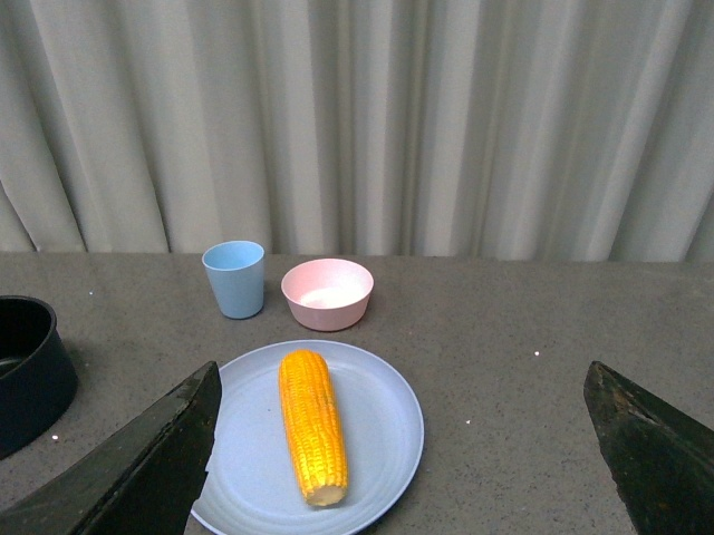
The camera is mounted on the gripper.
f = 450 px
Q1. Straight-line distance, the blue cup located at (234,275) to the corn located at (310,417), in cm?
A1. 22.5 cm.

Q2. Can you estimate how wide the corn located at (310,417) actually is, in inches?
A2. 1.8 in.

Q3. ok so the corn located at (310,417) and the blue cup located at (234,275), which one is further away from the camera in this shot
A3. The blue cup.

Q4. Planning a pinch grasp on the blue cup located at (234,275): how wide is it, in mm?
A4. 67 mm.

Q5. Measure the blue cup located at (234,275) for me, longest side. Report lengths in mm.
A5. 104 mm.

